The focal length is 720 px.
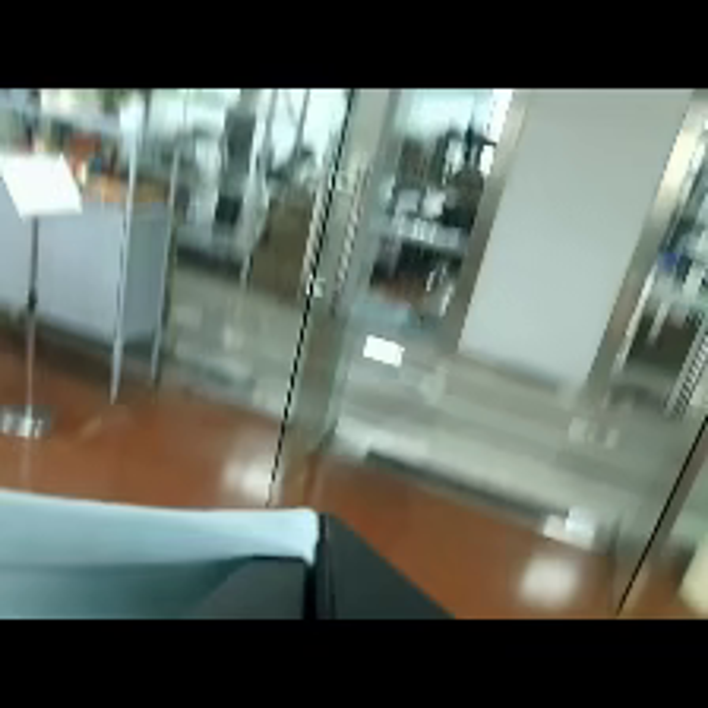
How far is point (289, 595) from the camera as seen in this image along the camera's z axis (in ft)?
0.480
